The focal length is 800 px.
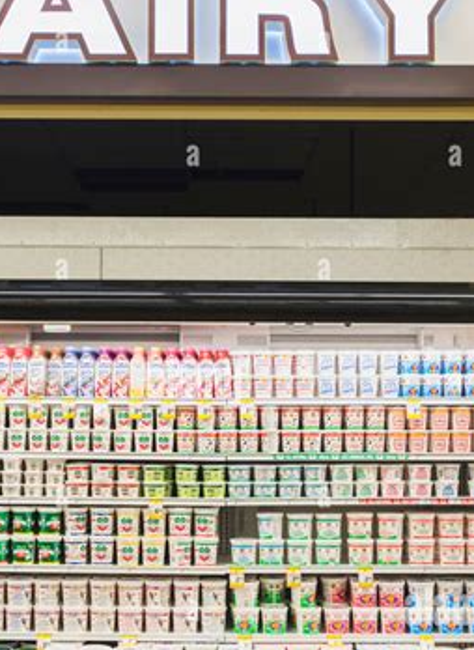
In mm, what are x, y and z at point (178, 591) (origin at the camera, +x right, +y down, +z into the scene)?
(-307, 1396, 4057)

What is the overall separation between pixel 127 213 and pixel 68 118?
1.48 ft

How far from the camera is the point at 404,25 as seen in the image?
349 cm

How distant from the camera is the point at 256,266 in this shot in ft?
13.2

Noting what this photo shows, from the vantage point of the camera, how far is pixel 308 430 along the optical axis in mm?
4158

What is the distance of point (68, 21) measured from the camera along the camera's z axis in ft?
11.1

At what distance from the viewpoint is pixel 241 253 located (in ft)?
13.1

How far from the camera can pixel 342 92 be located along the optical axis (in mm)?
3424

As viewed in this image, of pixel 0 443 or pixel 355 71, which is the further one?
pixel 0 443

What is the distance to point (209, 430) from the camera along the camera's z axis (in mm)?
4095

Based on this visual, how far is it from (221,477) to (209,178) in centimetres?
155

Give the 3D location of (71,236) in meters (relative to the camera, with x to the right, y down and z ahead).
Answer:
(-0.93, -0.49, 4.51)

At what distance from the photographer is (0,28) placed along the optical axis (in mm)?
3367

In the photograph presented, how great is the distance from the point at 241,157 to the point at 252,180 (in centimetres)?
10

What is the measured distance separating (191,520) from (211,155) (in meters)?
1.85

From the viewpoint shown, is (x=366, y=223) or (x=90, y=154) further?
(x=366, y=223)

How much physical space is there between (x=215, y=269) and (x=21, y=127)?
3.85ft

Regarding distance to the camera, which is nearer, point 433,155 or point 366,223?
point 433,155

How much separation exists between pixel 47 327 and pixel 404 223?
2.07 m

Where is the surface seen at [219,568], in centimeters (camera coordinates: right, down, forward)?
(-9, 126, 403)

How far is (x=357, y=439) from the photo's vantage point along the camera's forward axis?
164 inches
